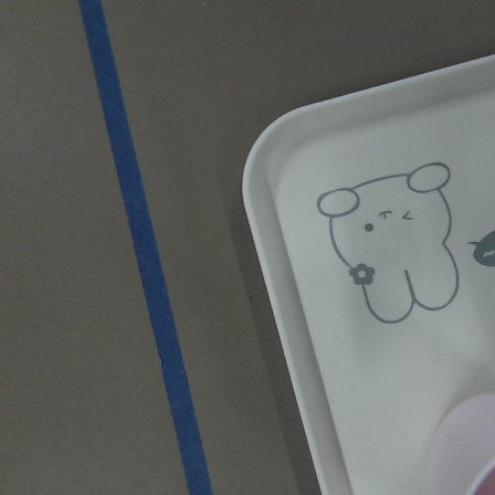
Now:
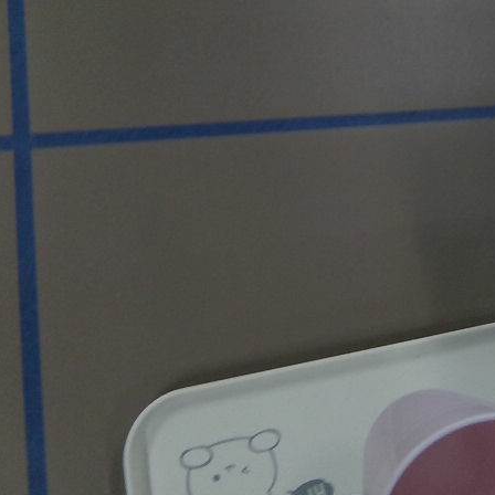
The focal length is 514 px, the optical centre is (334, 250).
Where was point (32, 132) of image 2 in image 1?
out of view
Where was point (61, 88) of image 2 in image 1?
out of view
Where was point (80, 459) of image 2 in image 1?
[190, 211]
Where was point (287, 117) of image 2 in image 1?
out of view
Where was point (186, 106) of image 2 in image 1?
out of view
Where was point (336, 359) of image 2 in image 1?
out of view
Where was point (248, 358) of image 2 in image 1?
[392, 70]
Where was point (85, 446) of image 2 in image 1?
[195, 196]
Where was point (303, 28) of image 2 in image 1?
out of view
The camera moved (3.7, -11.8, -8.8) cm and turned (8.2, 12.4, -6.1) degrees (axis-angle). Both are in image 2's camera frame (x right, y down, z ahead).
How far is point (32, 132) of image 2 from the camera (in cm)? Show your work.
Same point in image 1: out of view, so can't triangulate
Estimated depth ≈ 33.1 cm
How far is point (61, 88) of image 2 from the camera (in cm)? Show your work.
Same point in image 1: out of view, so can't triangulate
Estimated depth ≈ 34.0 cm
